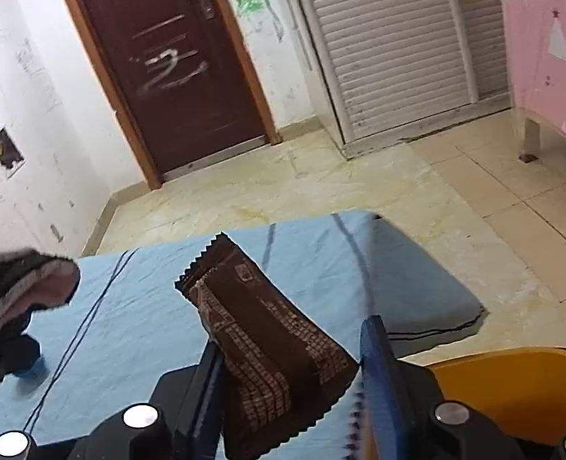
Q1. Point column 449, row 209 and point column 540, row 37: distance? [m]
A1. 0.74 m

Q2. Can you tell me whether point column 68, row 360 or point column 200, row 118 is closer to the camera?
A2. Point column 68, row 360

Q3. Is point column 166, row 387 more in the foreground than point column 449, row 209?
A3. Yes

Q4. Which is closer to the camera if you compare point column 541, row 150 and point column 517, row 17?
A4. Point column 517, row 17

Q5. Range to point column 540, row 37? [m]
A5. 1.22 m

Q6. distance from point column 166, row 387 to point column 68, row 360? [m]
A6. 0.28 m

